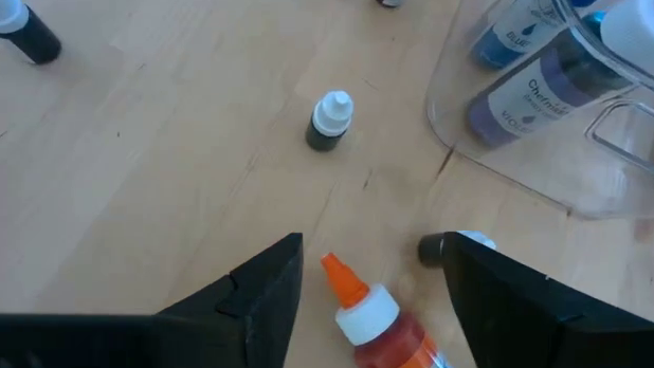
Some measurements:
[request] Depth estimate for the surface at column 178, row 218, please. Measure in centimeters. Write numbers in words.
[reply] Seventeen centimetres
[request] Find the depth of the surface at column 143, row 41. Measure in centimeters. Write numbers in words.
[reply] Eighteen centimetres
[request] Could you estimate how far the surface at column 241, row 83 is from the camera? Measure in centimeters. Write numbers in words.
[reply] Nineteen centimetres
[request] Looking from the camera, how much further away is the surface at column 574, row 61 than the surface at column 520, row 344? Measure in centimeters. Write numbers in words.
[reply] Seven centimetres
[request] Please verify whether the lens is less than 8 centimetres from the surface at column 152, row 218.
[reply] No
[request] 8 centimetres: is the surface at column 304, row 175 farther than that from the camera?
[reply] Yes
